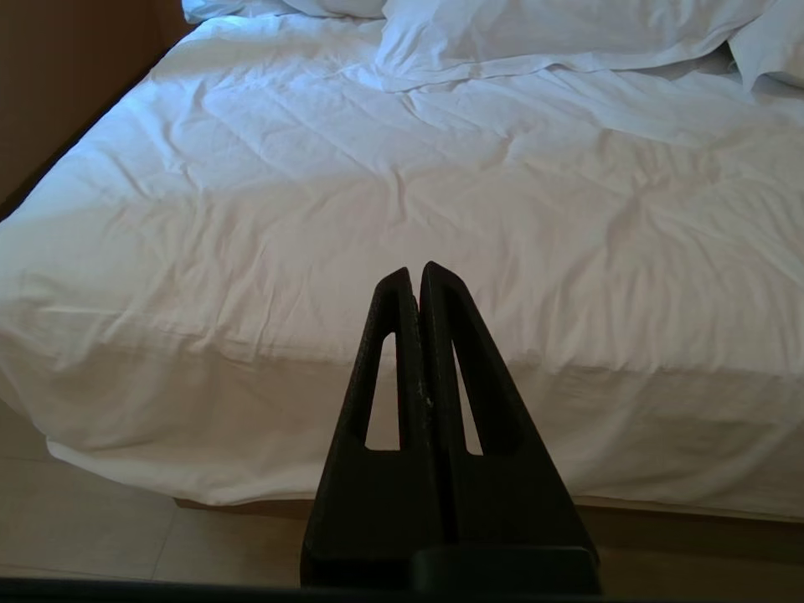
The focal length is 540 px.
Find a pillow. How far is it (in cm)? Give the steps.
Pixel: (451, 38)
Edge pixels: (381, 45), (718, 45)
Apparent size = 718 - 381 = 337 px
True size ≈ 61.4 cm
Depth = focal length · true size / apparent size = 540 · 61.4 / 337 = 98.4 cm
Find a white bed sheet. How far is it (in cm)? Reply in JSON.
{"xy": [659, 212], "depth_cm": 67.0}
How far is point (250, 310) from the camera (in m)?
0.590
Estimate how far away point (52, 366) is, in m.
0.649
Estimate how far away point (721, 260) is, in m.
0.601
